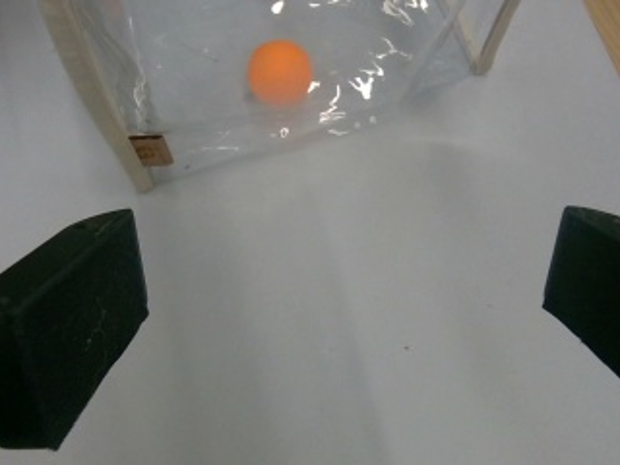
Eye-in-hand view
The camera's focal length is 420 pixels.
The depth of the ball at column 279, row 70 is 289 millimetres.
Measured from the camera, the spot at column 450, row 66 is 290 millimetres away.
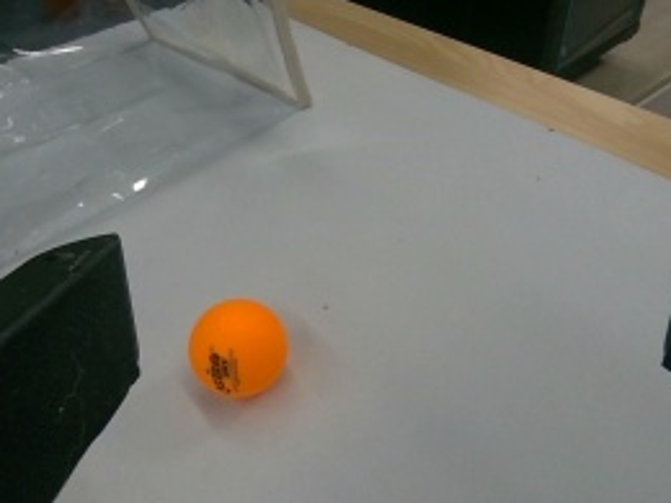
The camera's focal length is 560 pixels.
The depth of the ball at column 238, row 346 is 215 millimetres.
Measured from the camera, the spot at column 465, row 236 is 300 millimetres away.
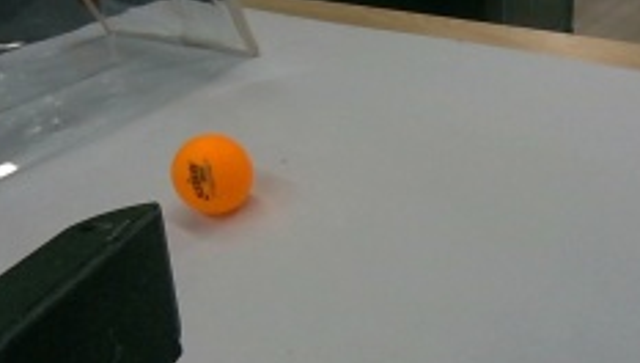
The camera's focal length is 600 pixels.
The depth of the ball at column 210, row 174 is 302 millimetres.
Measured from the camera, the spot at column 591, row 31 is 2281 millimetres away.
